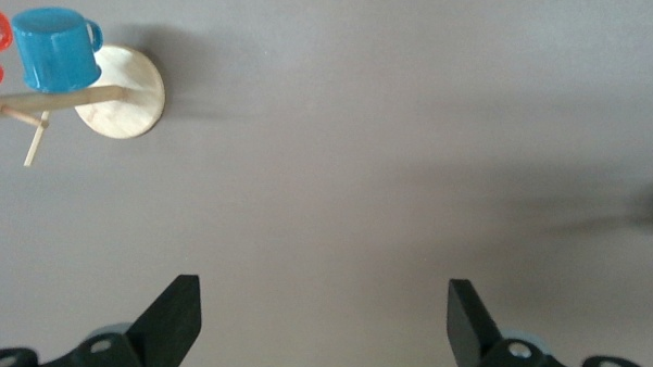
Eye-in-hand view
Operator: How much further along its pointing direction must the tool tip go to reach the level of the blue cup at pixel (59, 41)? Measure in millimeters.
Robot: 282 millimeters
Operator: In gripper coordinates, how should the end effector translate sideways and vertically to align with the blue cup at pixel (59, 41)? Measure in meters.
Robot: 0.293 meters to the left and 0.144 meters up
